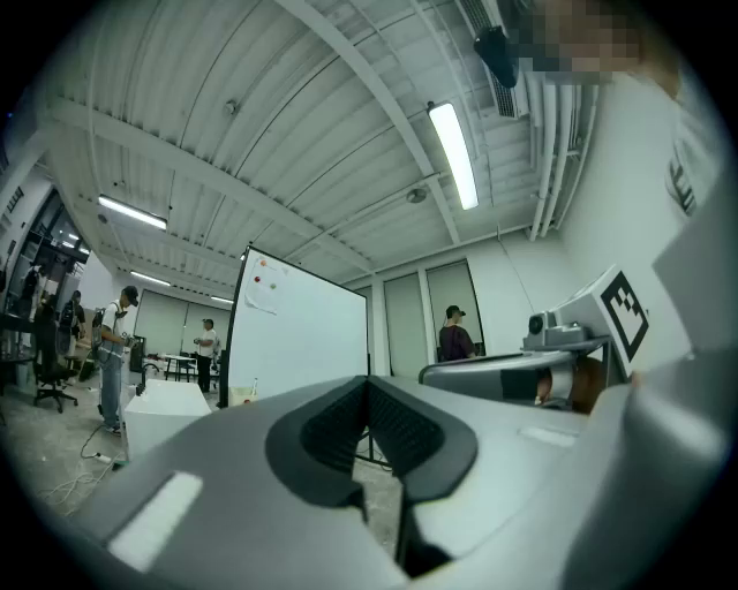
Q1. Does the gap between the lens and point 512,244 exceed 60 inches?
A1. yes

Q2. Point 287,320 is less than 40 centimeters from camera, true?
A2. no

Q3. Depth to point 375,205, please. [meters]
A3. 1.760 meters

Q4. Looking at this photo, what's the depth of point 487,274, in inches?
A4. 89.6 inches

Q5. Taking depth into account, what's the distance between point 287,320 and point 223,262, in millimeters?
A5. 2985 millimeters

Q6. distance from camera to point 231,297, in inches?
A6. 171.3 inches

